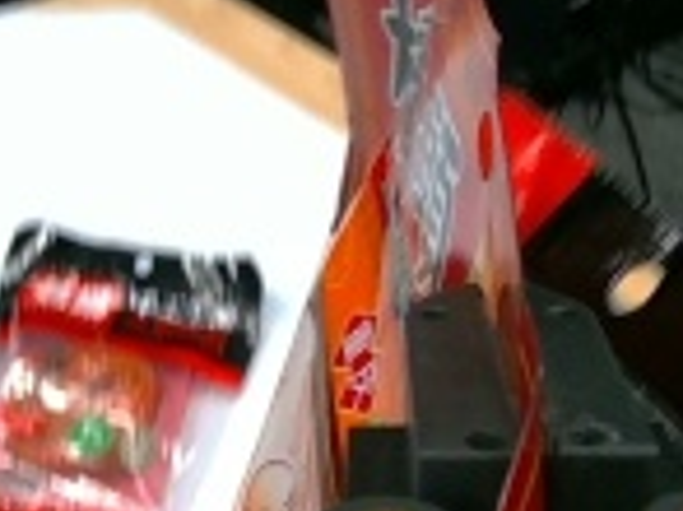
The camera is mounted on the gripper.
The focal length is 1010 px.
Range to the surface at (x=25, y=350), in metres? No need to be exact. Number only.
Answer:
0.41
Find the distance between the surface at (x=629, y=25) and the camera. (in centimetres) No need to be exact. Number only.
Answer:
195
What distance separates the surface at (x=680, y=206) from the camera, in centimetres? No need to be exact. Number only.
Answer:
166
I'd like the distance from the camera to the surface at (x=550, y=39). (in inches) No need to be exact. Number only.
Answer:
69
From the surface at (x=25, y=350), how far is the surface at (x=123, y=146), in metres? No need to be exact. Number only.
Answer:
0.18
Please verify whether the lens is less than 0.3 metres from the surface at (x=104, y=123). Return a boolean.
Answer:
False
